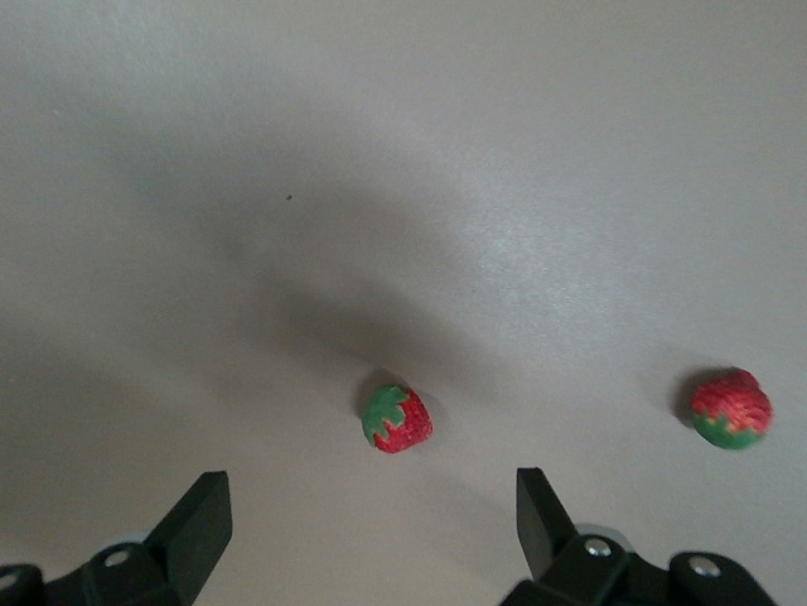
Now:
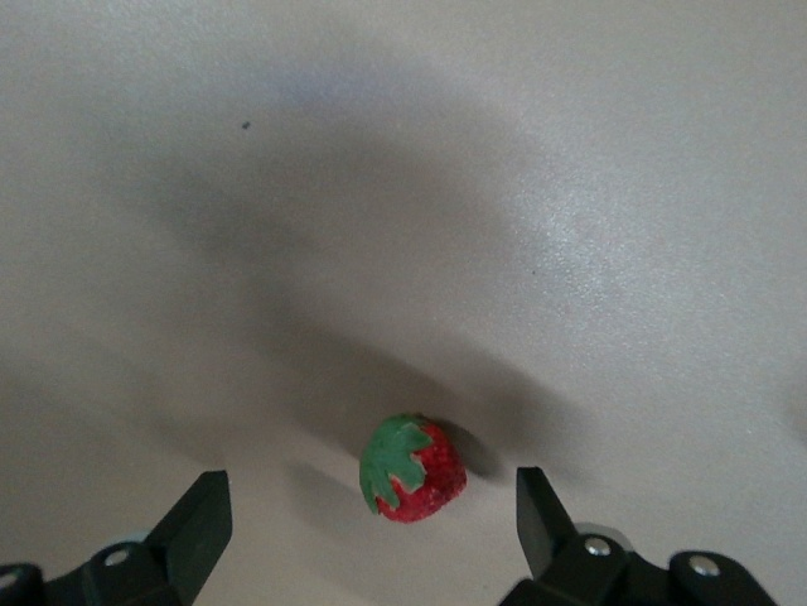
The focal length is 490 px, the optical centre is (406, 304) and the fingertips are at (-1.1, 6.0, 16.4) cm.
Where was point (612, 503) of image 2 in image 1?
[531, 445]
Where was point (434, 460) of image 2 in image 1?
[410, 410]
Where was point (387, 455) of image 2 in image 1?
[380, 407]
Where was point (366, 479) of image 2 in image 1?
[367, 423]
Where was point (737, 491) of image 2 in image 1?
[609, 434]
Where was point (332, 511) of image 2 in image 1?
[342, 445]
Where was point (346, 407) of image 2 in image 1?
[349, 376]
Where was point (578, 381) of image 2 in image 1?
[504, 362]
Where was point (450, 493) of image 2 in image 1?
[422, 432]
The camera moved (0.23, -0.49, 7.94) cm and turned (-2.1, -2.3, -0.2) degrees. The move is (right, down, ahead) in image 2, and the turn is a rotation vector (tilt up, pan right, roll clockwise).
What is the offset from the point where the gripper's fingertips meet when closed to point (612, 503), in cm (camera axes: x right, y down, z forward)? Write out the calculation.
Same point in image 1: (531, 445)
Lens distortion: small
Without the rotation = (531, 445) rotated by (2.1, 2.3, 0.2) degrees = (550, 428)
Disparity in y = 428 - 503 = -75 px
Pixels from centre = 428 - 304 = 124 px
Depth = (focal length * move down - pixels from centre * move ahead) / disparity = (490 * (-0.49) - 124 * 7.94) / (-75) = (-240.1 - 984.56) / (-75) = -1224.66 / (-75) = 16.3 cm
Right of the camera = (x - centre x) * depth / focal length = (612 - 406) * 16.3 / 490 = 6.9 cm
Down from the camera = (y - centre y) * depth / focal length = (503 - 304) * 16.3 / 490 = 6.6 cm
From the fingertips = (right, down, depth) - fingertips = (6.9, 6.6, 16.3) - (-1.1, 6.0, 16.4) = (8.0, 0.6, -0.1) cm
Between the fingers? no
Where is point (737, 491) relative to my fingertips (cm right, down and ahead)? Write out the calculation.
Same point in image 1: (609, 434)
Lens distortion: small
Without the rotation = (609, 434) rotated by (2.1, 2.3, 0.2) degrees = (630, 418)
Disparity in x = 630 - 737 = -107 px
Pixels from centre = 630 - 406 = 224 px
Depth = (focal length * move right - pixels from centre * move ahead) / disparity = (490 * 0.23 - 224 * 7.94) / (-107) = (112.7 - 1778.56) / (-107) = -1665.86 / (-107) = 15.6 cm
Right of the camera: about 10.7 cm
Down from the camera: about 6.0 cm
From the fingertips = (right, down, depth) - fingertips = (10.7, 6.0, 15.6) - (-1.1, 6.0, 16.4) = (11.8, 0.0, -0.8) cm
Between the fingers? no
